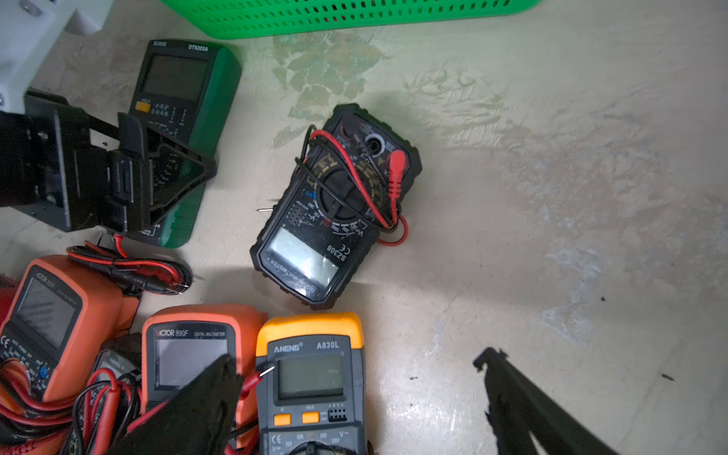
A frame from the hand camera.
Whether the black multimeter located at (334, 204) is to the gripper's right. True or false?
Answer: false
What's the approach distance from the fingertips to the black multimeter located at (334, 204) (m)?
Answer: ~0.086m
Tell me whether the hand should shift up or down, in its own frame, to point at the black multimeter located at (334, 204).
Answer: up
